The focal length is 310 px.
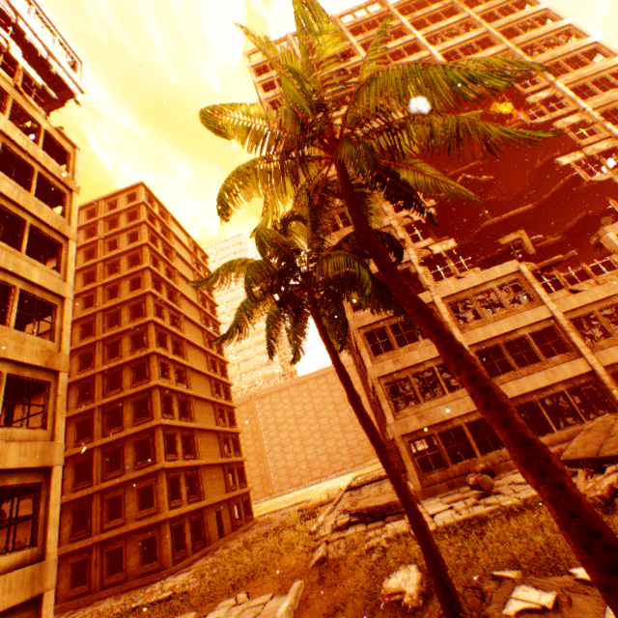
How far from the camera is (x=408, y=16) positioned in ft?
96.0

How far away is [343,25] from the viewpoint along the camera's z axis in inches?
1211

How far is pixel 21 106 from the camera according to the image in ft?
43.9

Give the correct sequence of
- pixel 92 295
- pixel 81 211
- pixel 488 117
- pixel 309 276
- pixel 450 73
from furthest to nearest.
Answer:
pixel 81 211 > pixel 92 295 > pixel 488 117 > pixel 309 276 > pixel 450 73

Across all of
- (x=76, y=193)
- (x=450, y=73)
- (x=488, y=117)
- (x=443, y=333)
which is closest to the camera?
(x=443, y=333)

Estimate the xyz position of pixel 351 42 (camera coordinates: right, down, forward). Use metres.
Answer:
(4.07, -25.20, 29.27)

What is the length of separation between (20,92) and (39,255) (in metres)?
7.43

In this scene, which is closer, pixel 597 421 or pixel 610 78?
pixel 597 421

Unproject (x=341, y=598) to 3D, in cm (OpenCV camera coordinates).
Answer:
(95, 853, 912)

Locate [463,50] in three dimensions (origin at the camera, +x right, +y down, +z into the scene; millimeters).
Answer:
(13652, -22753, 27219)

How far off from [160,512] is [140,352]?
1203 centimetres

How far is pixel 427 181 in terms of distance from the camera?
8.84m

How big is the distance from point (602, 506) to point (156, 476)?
2420cm

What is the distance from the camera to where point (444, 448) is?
14.8 meters

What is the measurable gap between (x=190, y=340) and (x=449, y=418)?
86.1 feet

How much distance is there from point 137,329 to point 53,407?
19.0 meters

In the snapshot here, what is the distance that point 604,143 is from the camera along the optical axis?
19.7 metres

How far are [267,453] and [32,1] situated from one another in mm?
61303

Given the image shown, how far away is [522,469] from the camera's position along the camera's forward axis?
11.7 ft

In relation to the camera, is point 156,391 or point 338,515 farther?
point 156,391

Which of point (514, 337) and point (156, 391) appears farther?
point (156, 391)

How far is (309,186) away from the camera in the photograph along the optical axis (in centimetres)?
905

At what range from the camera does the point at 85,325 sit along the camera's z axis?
2902 centimetres
